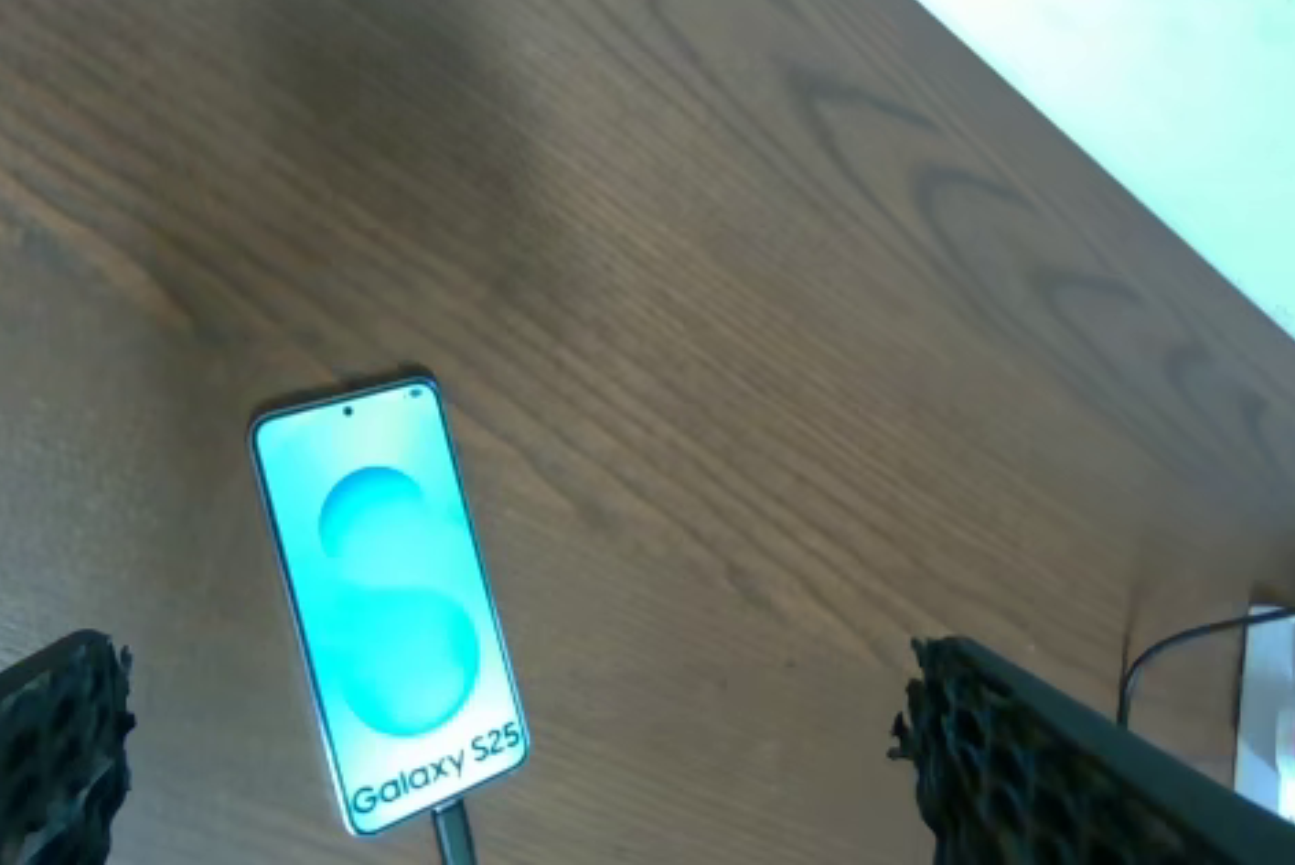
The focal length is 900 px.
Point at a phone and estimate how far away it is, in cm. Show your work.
Location: (352, 451)
Edges: (339, 394), (441, 799)
Size in the image = √((441 − 339)² + (799 − 394)²) = 418 px
True size ≈ 14.5 cm
Distance from the camera = focal length × true size / size in the image = 900 × 14.5 / 418 = 31.2 cm
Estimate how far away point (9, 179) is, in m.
0.281
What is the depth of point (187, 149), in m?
0.307
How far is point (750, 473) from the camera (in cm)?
39.9
